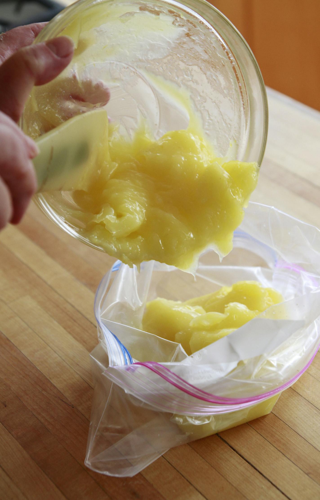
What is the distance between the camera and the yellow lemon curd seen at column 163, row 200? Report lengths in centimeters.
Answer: 55.3 centimeters
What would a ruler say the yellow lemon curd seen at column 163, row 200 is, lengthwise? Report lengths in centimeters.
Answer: 13.3 centimeters
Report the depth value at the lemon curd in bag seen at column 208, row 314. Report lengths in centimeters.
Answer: 60.8 centimeters
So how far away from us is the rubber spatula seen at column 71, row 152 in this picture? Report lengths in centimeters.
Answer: 50.1 centimeters
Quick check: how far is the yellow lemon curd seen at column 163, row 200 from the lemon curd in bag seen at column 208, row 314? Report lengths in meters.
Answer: 0.109 meters
